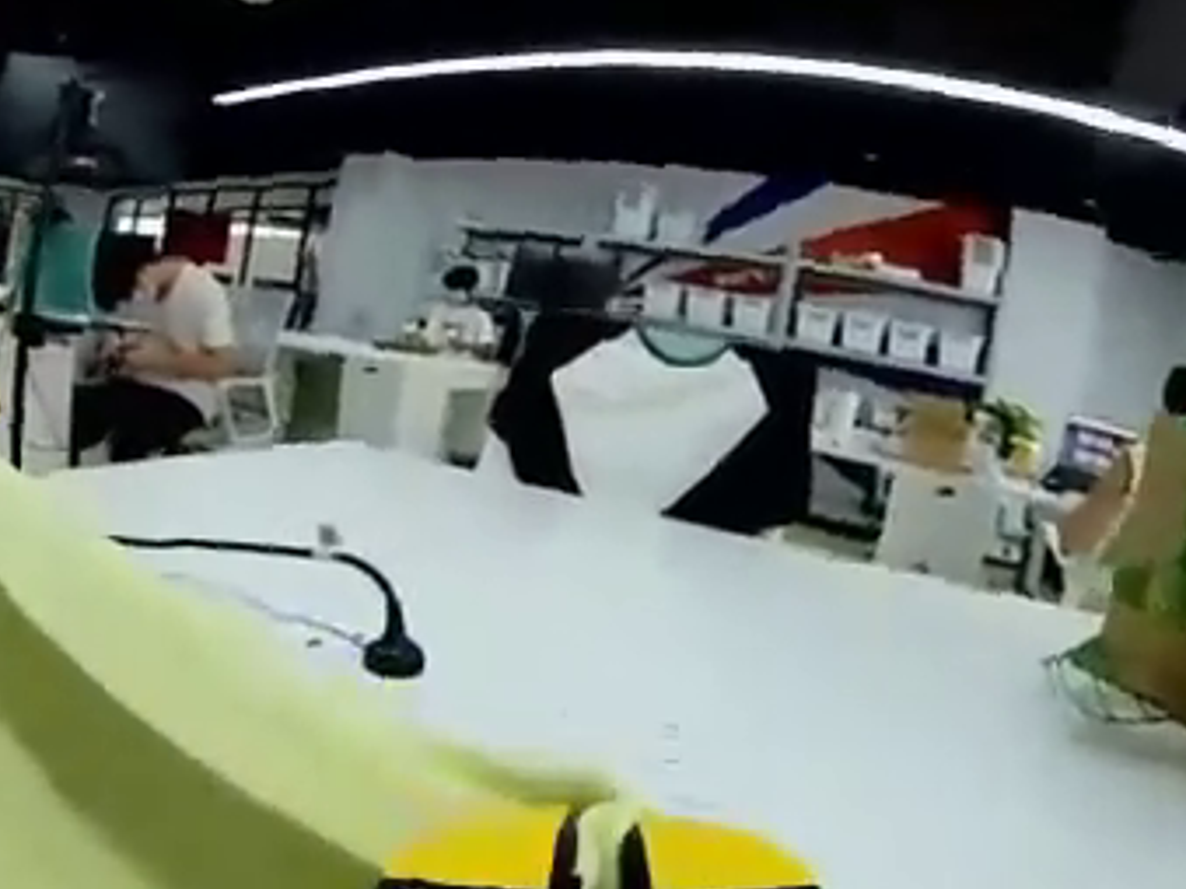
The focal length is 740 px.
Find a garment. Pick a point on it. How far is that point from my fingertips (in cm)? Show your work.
Where the fingertips would meet: pixel (660, 778), depth ~ 12.8 cm
Garment: pixel (690, 442), depth ~ 102.4 cm
Forward = object depth - fingertip depth = 102.4 - 12.8 = 89.6 cm
Right of the fingertips ~ 11.7 cm
Down from the fingertips ~ -10.4 cm
Total distance = sqrt(forward**2 + right**2 + down**2) = sqrt(89.6**2 + 11.7**2 + (-10.4)**2) = 91.0 cm
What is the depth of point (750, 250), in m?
5.032
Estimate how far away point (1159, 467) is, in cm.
53.5
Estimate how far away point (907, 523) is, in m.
2.552
